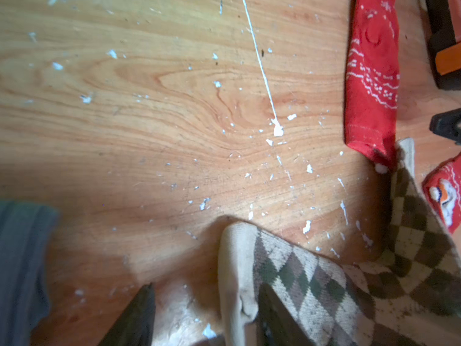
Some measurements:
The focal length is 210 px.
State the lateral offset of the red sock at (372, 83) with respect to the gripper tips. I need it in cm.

17.6 centimetres right

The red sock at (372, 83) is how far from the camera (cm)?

21.5 centimetres

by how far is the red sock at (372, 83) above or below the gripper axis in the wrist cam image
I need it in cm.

7.3 centimetres up

